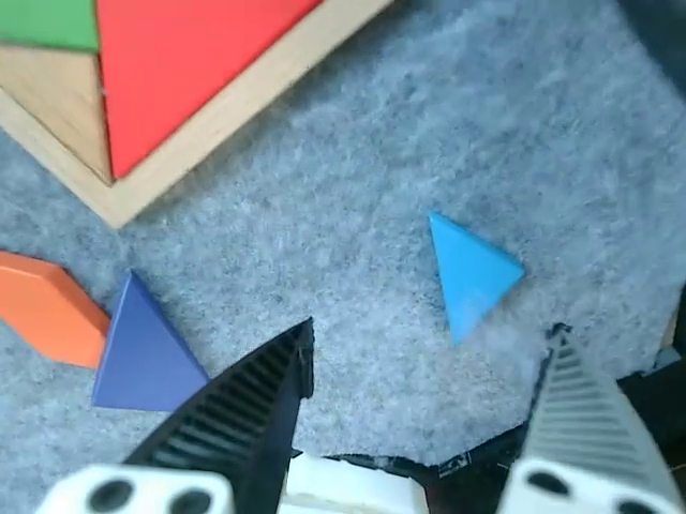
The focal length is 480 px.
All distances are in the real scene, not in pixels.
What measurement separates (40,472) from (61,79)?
0.176 metres

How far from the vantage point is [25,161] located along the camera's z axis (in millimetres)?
144

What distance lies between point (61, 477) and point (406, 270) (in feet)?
0.593

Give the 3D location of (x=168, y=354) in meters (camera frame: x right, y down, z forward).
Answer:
(-0.059, 0.034, 0.166)

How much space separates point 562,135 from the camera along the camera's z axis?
0.433 feet

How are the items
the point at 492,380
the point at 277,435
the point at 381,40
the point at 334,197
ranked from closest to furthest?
the point at 277,435 → the point at 381,40 → the point at 334,197 → the point at 492,380

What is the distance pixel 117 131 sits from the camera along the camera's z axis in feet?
0.421

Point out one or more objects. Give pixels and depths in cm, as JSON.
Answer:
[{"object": "dark blue triangle", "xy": [145, 348], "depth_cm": 16.3}, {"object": "light blue triangle", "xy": [471, 272], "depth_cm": 14.9}, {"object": "orange parallelogram", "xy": [43, 306], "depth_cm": 15.7}]

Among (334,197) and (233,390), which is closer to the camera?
(233,390)

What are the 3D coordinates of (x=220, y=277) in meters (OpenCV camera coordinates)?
(-0.040, 0.007, 0.159)

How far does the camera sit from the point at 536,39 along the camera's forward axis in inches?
4.79

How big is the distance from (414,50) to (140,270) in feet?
0.355

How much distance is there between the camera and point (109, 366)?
6.50 inches

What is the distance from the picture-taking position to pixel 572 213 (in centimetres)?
14.2

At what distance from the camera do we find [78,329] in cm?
16.0

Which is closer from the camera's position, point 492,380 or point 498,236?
point 498,236

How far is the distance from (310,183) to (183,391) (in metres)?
0.091

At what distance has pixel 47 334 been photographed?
6.39 inches
